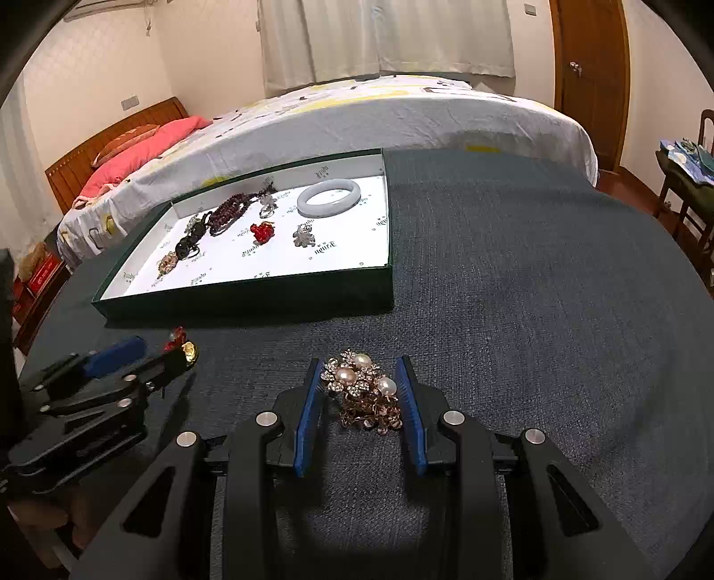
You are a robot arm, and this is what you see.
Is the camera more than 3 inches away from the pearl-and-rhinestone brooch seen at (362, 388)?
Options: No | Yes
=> Yes
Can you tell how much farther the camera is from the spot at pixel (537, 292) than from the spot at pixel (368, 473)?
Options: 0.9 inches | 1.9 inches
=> 1.9 inches
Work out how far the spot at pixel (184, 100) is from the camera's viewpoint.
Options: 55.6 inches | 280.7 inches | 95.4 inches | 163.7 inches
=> 55.6 inches
